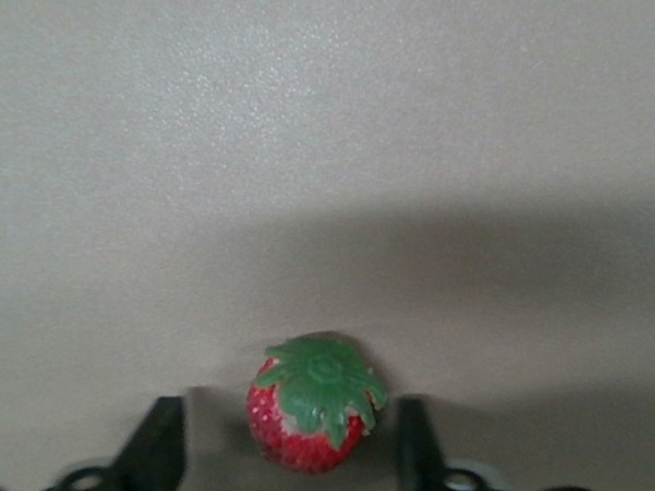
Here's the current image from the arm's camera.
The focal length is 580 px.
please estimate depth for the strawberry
5.3 inches
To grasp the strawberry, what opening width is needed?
1.3 inches
